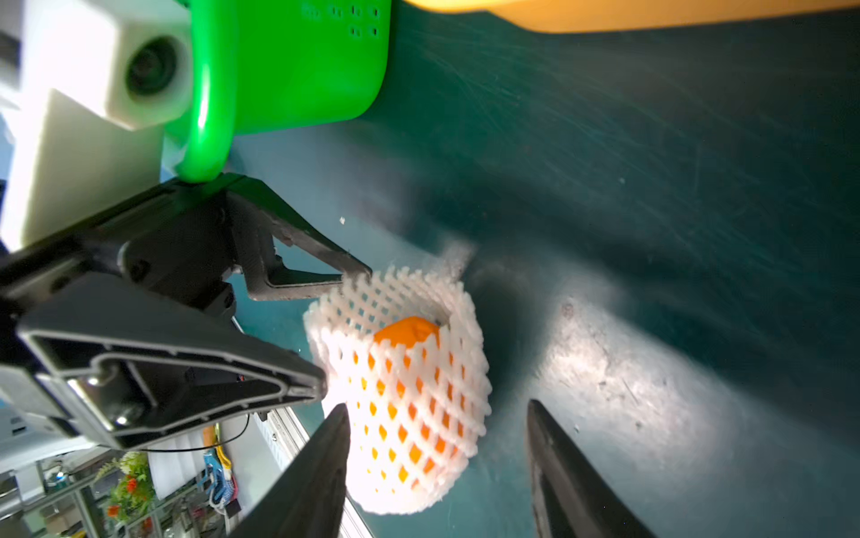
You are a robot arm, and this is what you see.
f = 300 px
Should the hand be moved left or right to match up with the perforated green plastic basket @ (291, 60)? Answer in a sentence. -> Relative to the gripper, the perforated green plastic basket @ (291, 60) is on the left.
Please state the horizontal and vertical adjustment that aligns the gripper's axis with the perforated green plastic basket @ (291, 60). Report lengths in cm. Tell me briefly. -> It's 6.1cm to the left and 9.9cm up.
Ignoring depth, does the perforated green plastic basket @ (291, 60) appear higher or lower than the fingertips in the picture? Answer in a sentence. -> The perforated green plastic basket @ (291, 60) is higher in the picture.
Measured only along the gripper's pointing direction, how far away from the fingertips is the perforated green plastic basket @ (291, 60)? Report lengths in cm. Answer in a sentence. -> The gripper's remaining advance to be level with the perforated green plastic basket @ (291, 60) is 8.7cm.
